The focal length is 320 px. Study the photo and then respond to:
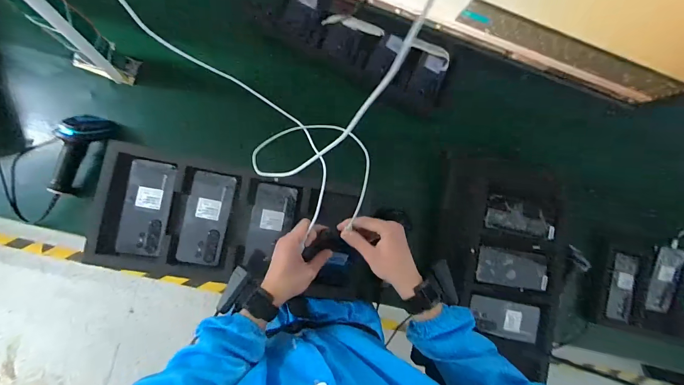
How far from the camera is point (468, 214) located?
65.3 centimetres

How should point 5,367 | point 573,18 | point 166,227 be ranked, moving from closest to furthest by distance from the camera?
point 573,18
point 166,227
point 5,367

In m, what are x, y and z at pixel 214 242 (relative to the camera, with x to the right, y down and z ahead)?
(-0.235, 0.092, 0.590)

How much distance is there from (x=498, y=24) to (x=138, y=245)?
2.037 ft

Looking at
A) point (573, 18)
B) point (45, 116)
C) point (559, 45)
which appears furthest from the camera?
point (45, 116)

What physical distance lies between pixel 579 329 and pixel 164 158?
3.292 feet

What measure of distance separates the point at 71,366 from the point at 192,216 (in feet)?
3.89

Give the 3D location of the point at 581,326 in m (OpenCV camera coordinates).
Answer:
(0.579, 0.324, 0.774)

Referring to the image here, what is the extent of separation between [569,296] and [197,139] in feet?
3.18

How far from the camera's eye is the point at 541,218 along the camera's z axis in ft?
2.21

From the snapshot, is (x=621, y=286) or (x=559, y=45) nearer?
(x=559, y=45)

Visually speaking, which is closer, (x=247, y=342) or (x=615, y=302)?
(x=247, y=342)

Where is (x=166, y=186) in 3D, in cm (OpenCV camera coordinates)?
(-31.9, -1.2, 58.0)

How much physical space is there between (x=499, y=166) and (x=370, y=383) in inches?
20.72

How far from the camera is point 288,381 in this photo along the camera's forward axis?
1.205 ft

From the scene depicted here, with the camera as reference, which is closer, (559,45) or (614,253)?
(559,45)

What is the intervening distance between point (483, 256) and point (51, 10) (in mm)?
845

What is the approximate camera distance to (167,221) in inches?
22.89

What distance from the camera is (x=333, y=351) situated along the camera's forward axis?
1.361 ft

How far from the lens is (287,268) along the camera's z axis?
0.47 meters

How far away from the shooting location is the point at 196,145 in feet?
2.64

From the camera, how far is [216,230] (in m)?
0.59

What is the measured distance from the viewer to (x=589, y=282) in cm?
75.2
